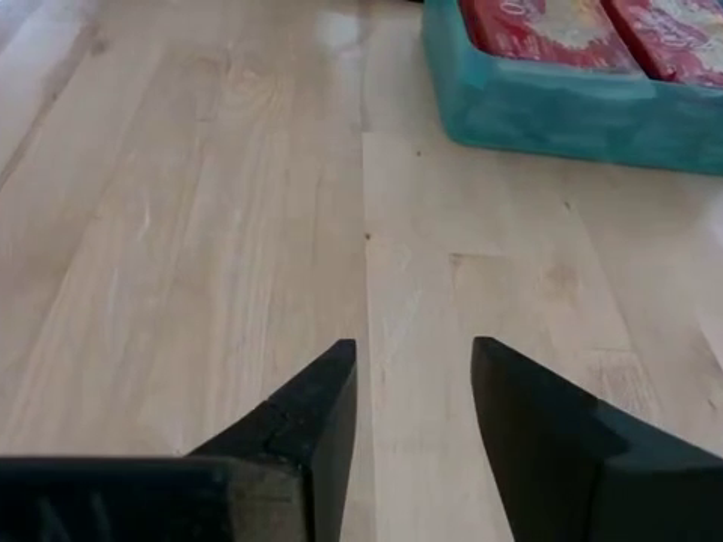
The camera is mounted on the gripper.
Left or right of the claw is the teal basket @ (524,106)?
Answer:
Right
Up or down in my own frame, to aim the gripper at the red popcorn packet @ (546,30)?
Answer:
Up
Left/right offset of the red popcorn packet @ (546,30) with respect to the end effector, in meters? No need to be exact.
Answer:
Right by 0.10 m
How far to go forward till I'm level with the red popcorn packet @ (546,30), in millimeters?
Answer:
249 mm
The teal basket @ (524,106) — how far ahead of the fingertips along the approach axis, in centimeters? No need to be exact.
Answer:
22 cm
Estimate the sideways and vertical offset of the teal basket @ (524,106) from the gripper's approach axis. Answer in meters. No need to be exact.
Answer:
Right by 0.09 m, up by 0.05 m
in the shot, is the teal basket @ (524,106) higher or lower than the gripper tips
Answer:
Higher
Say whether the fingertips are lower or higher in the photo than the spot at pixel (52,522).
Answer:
Higher
